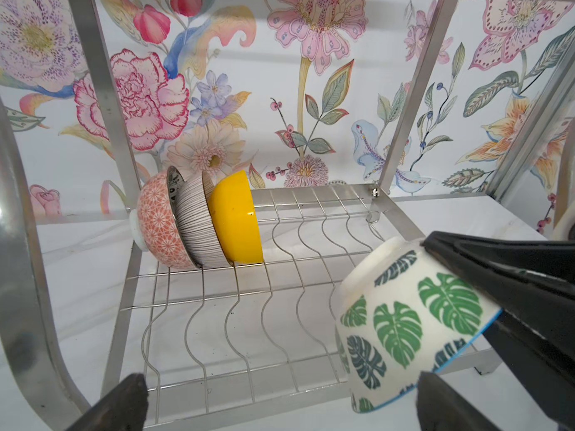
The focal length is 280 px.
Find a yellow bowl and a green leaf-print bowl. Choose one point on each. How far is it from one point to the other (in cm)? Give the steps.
Yellow bowl: pixel (232, 211), depth ≈ 29.7 cm
Green leaf-print bowl: pixel (415, 313), depth ≈ 12.2 cm
Difference in the image plane ≈ 12.4 cm
Depth difference = 29.7 − 12.2 = 17.5 cm
Distance = √(difference in the image plane² + depth difference²) = √(12.4² + 17.5²) = 21.4 cm
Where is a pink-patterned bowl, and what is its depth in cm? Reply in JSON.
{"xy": [159, 191], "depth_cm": 28.1}
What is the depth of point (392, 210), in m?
0.426
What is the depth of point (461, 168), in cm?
62.6
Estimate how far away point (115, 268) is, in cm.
37.7
